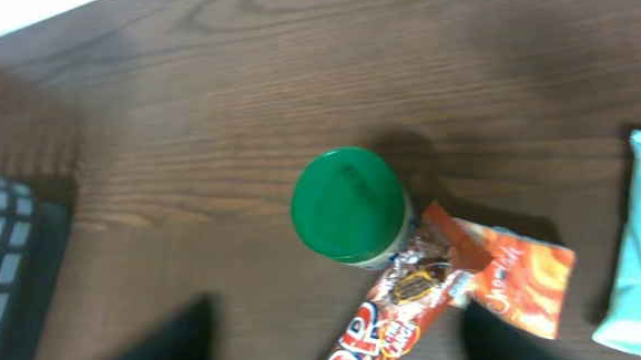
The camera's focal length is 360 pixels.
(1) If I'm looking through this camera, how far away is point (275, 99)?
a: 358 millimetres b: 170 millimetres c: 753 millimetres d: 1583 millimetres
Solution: a
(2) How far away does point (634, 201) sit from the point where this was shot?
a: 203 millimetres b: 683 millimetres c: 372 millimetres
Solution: a
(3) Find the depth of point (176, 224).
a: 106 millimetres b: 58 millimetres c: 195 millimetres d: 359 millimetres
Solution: d
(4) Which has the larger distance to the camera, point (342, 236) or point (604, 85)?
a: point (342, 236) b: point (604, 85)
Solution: b
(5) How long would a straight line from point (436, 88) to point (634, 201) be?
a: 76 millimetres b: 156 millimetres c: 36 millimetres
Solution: b
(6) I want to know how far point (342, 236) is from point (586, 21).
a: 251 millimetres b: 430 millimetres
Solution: a
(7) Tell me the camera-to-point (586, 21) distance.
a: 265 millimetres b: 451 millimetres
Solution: a
